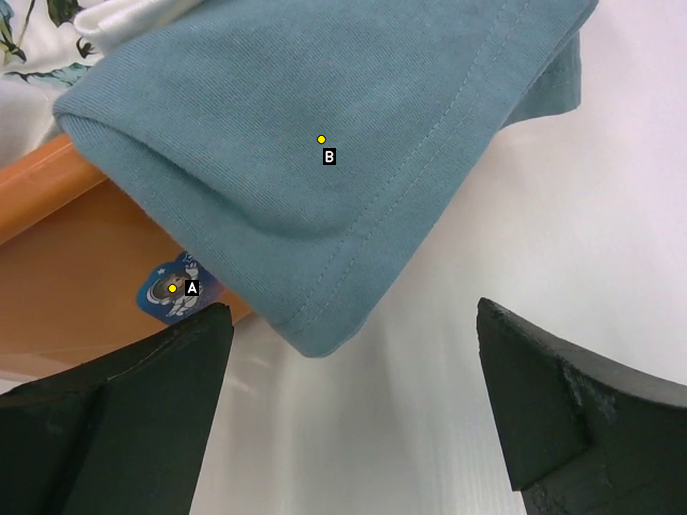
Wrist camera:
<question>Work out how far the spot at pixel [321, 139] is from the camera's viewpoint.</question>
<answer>115 mm</answer>
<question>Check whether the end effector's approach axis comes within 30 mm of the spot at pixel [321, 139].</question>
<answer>no</answer>
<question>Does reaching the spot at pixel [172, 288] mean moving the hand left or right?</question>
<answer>left</answer>
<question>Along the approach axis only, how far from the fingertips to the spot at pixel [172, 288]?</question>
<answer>14 mm</answer>
